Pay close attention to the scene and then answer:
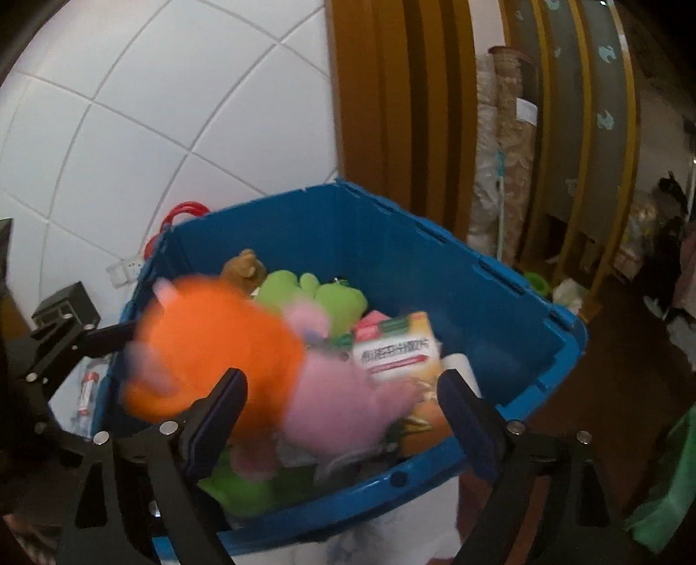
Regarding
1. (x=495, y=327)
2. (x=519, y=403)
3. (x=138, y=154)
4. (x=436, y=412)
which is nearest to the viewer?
(x=519, y=403)

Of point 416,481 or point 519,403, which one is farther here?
point 519,403

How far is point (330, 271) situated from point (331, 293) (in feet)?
0.69

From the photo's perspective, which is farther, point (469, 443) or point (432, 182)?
point (432, 182)

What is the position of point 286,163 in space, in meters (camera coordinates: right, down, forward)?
(-0.164, -0.391, 0.710)

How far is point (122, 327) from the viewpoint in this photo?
0.13 m

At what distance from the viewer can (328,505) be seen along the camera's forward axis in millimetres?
103

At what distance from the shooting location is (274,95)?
577 mm

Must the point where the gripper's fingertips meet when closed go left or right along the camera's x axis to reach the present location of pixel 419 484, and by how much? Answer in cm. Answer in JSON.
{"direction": "right", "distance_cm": 3.8}

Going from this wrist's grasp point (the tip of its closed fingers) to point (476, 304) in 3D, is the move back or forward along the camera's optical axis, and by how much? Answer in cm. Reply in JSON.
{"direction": "forward", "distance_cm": 14.1}

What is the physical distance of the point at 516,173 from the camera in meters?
0.79

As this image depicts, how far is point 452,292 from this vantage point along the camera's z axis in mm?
304

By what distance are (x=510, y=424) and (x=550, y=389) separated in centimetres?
11.4

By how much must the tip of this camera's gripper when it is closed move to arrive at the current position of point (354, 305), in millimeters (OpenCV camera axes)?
(19, -22, 330)

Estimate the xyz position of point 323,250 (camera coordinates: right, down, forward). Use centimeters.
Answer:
(-4.5, -11.0, 63.2)

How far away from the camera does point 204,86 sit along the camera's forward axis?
0.48 meters

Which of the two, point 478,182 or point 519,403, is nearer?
point 519,403

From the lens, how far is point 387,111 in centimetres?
58.3

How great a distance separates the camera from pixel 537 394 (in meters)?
0.14

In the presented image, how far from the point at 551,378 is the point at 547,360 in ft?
0.21

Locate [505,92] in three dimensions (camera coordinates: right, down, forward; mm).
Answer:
(591, -740, 621)

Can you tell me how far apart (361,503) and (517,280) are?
0.23 m

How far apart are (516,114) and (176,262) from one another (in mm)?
1137

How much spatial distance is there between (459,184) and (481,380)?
2.396 ft

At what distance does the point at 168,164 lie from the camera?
572mm

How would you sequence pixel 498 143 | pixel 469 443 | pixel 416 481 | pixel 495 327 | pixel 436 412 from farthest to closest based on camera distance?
pixel 498 143 > pixel 495 327 > pixel 436 412 > pixel 416 481 > pixel 469 443

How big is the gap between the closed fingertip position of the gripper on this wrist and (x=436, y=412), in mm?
139
